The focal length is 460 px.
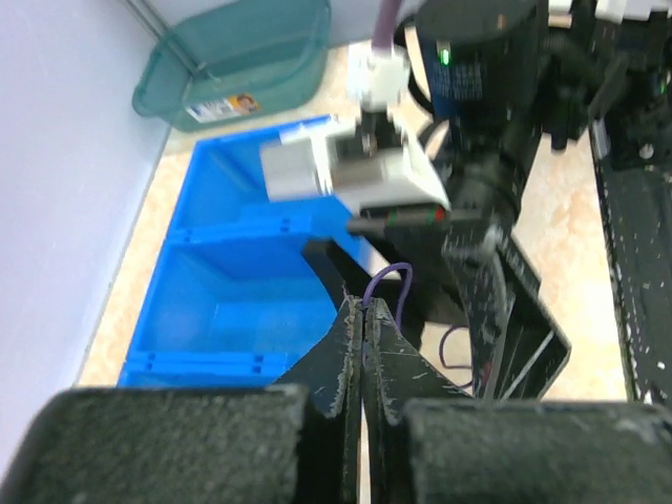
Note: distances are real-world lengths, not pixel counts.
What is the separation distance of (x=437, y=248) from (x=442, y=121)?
0.249 feet

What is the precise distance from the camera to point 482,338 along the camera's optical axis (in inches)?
7.63

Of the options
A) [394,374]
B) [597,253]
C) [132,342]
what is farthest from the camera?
[132,342]

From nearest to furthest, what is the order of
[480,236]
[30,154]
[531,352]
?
[480,236] < [531,352] < [30,154]

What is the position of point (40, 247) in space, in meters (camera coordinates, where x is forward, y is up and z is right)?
(0.680, 0.007, -0.427)

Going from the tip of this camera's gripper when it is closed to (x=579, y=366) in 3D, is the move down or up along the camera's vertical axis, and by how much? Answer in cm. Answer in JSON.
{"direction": "down", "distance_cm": 9.2}

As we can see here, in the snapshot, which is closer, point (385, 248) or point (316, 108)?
point (385, 248)

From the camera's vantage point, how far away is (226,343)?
0.599 m

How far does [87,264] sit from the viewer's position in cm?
74.5

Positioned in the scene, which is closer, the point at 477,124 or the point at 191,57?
the point at 477,124

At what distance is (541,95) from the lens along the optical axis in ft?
0.874

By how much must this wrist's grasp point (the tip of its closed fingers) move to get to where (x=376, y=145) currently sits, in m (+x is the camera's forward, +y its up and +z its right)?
(0.035, 0.063, 0.007)

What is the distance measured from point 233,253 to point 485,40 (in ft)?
1.397

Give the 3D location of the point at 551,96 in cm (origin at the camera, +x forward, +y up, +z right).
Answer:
(26.4, 9.4, 13.0)

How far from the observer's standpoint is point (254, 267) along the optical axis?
590 millimetres

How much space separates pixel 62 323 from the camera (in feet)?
2.303

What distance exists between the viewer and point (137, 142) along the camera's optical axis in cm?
84.9

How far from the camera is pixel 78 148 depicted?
2.440 ft

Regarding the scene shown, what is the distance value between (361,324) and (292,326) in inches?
18.22

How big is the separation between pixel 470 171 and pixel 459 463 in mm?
221

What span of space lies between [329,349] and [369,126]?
11.0 centimetres

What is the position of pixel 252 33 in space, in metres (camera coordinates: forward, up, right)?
(0.869, 0.416, -0.158)

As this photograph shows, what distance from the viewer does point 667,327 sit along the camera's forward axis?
40.2 centimetres

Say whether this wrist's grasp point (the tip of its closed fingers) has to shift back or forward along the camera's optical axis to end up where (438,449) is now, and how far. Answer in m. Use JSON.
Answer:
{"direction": "back", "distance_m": 0.118}

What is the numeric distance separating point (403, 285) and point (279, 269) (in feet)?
1.153

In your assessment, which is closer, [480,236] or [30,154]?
[480,236]

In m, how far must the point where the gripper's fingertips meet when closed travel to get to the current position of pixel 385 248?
0.112
